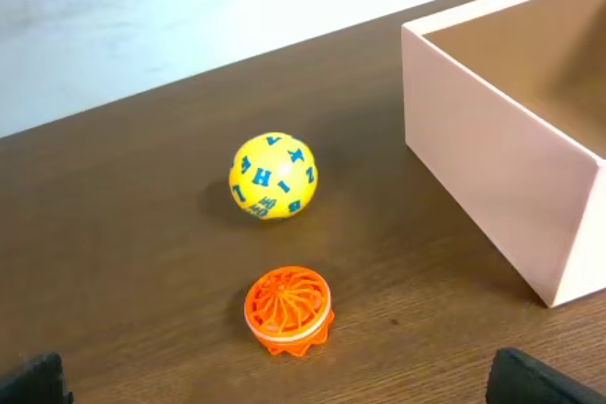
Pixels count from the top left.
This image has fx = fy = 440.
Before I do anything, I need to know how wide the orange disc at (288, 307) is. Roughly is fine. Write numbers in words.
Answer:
Two inches.
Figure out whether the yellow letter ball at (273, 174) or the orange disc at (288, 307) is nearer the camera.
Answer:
The orange disc.
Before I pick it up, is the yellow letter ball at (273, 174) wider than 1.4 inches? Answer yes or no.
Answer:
Yes.
